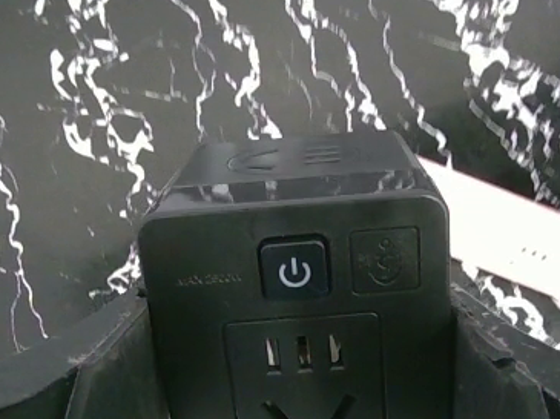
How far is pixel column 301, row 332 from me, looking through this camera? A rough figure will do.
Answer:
The camera is 12 cm from pixel column 301, row 332.
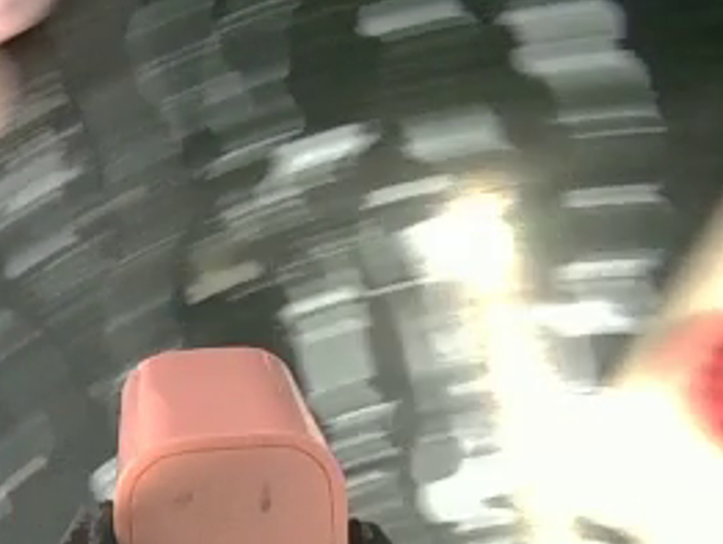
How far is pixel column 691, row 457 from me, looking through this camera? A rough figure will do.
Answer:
The camera is 26 cm from pixel column 691, row 457.
